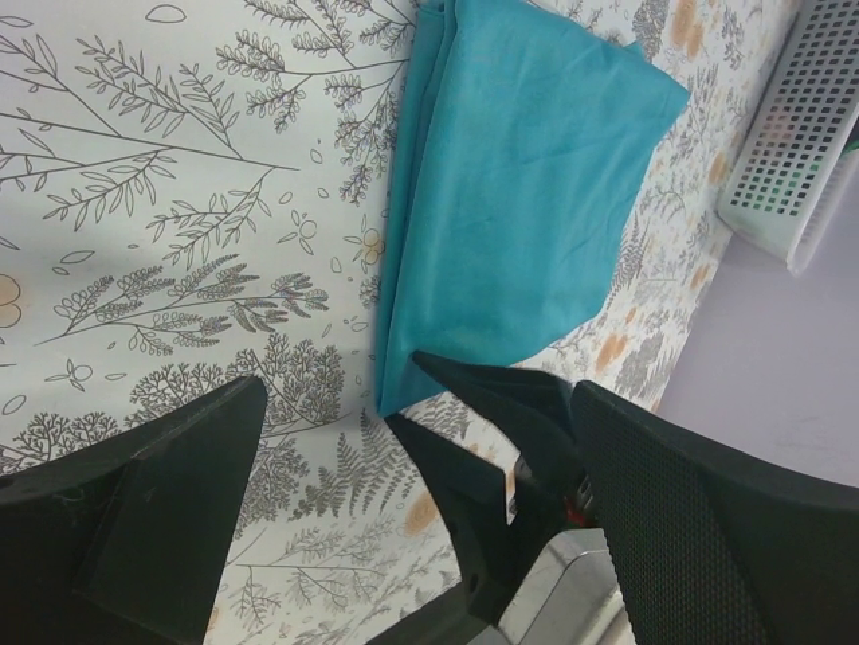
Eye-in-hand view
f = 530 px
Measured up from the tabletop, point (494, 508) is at 8.8 centimetres.
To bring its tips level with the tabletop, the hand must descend 9.4 centimetres.
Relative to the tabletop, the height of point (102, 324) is 0.0 centimetres.
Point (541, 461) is 10.8 centimetres above the tabletop.
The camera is 17.5 centimetres above the tabletop.
